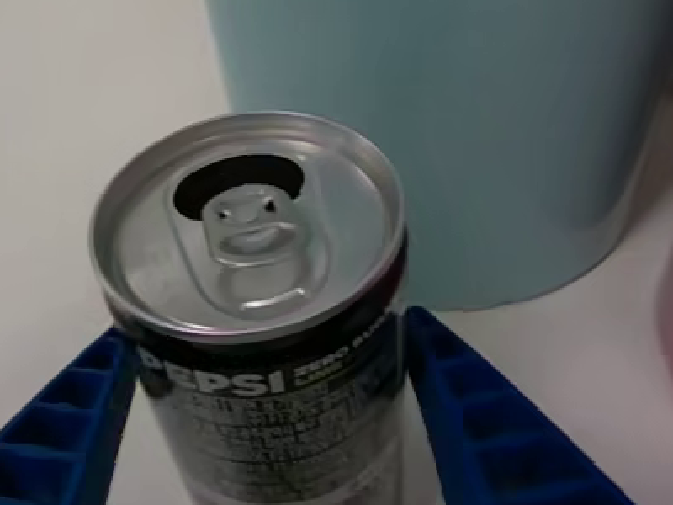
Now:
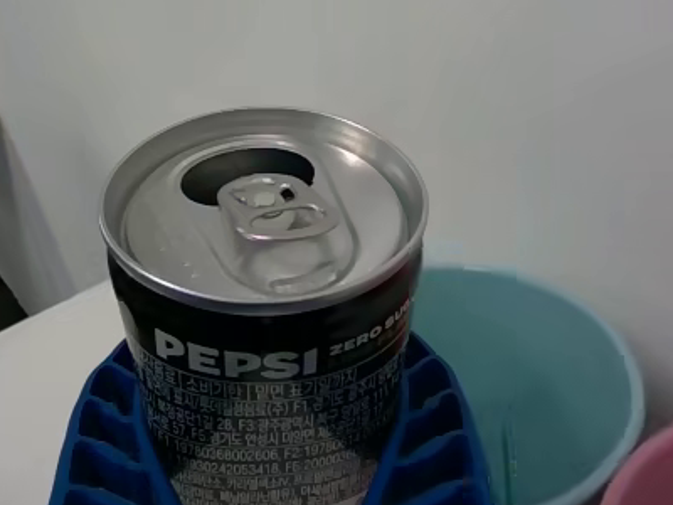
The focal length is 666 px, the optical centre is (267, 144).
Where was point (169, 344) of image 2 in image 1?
on the gripper
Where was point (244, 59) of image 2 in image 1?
out of view
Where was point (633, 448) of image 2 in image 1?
out of view
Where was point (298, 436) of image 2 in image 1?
moved
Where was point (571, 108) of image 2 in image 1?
out of view
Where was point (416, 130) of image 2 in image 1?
out of view
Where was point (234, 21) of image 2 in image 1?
out of view
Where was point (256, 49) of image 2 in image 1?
out of view
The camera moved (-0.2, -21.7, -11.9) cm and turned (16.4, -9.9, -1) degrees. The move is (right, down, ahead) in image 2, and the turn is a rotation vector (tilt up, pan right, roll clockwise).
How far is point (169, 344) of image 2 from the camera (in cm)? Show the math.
In image 1: it moves with the camera, so can't triangulate
Estimated depth ≈ 9.8 cm
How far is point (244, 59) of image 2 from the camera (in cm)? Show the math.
In image 1: out of view, so can't triangulate
Estimated depth ≈ 52.2 cm
